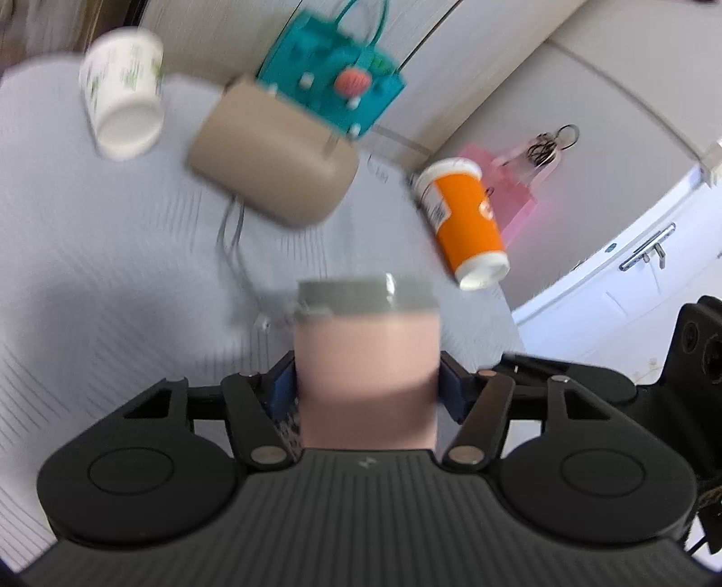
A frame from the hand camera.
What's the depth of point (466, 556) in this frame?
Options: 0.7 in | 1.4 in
1.4 in

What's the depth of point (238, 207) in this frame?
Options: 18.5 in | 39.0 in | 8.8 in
8.8 in

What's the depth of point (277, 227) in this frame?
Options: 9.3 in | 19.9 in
9.3 in

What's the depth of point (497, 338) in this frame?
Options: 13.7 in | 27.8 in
13.7 in

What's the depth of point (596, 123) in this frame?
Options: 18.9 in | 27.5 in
27.5 in

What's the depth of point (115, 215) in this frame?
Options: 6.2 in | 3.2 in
6.2 in

